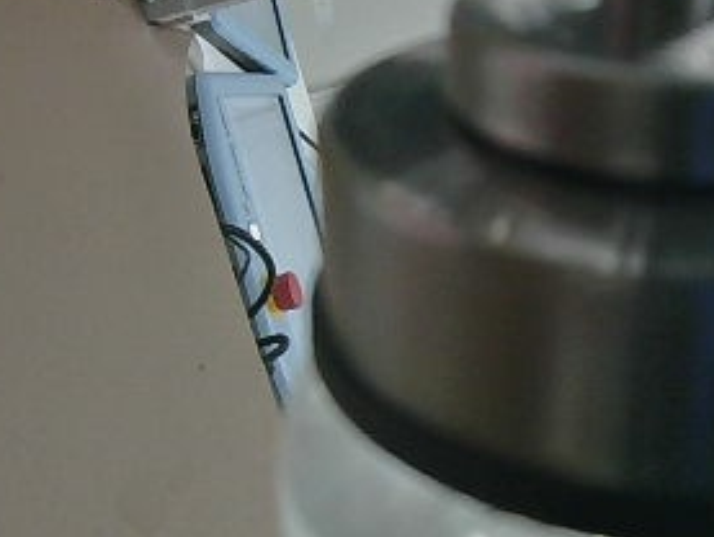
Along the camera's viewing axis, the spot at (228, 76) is 95 centimetres out.
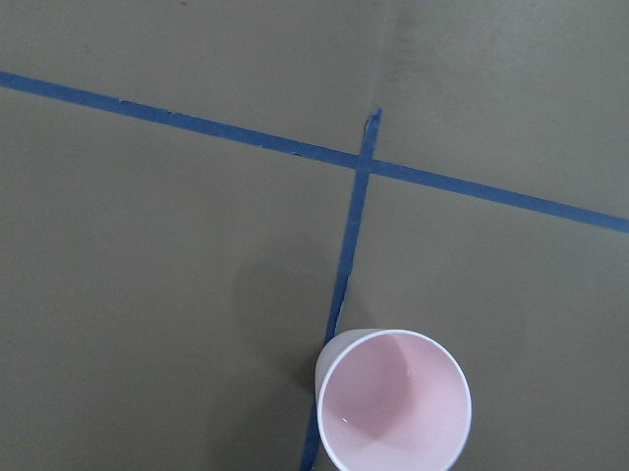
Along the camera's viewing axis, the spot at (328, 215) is 31 centimetres out.
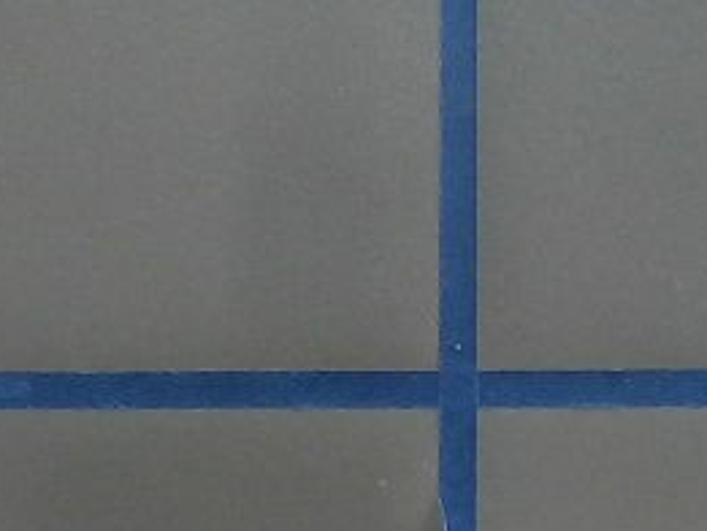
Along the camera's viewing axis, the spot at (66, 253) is 35 centimetres out.
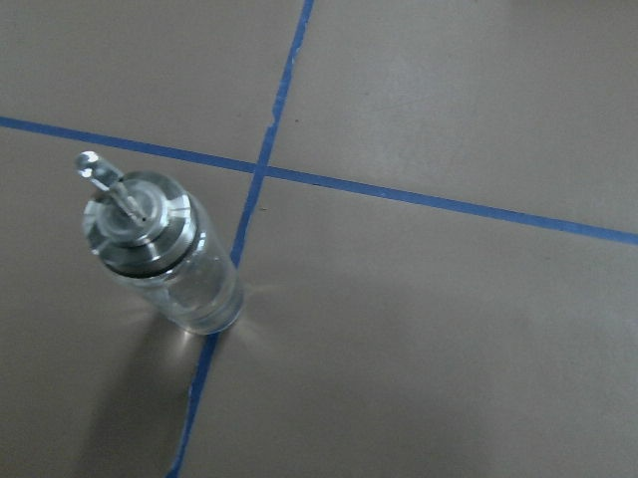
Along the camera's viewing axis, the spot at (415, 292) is 39 centimetres out.
